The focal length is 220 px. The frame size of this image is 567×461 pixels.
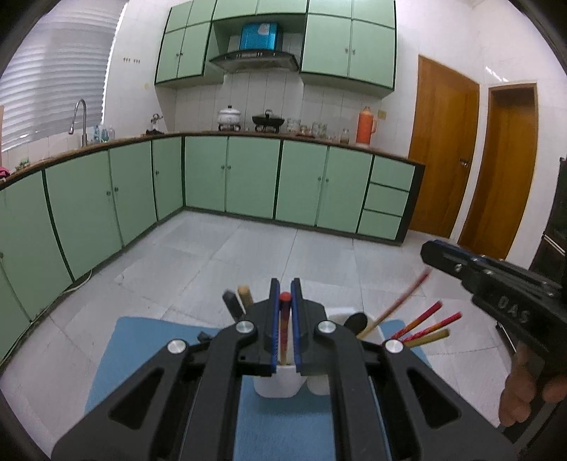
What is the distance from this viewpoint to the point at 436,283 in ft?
4.41

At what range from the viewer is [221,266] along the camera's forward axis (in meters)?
1.33

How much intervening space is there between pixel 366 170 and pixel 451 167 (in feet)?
4.32

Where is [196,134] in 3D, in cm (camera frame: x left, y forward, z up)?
(79.1, 174.3, 87.2)

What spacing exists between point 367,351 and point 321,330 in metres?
0.02

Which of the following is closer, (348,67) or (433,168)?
(348,67)

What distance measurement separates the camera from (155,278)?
1.13 metres

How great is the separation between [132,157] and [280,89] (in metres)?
1.58

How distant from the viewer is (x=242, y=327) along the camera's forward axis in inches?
3.04

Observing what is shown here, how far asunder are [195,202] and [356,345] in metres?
2.19

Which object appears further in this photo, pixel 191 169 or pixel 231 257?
pixel 191 169

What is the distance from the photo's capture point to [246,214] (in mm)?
1992

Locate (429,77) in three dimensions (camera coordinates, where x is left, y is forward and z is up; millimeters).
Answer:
(-1575, 1509, 1662)

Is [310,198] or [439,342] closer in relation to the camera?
[439,342]

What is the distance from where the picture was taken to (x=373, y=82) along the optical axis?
1.37 m

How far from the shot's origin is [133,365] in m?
0.23

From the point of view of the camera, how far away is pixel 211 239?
162.4 cm

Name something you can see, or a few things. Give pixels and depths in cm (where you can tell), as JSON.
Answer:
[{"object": "red-tipped wooden chopstick", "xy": [284, 329]}, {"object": "white utensil holder", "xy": [276, 384], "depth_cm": 21.1}]
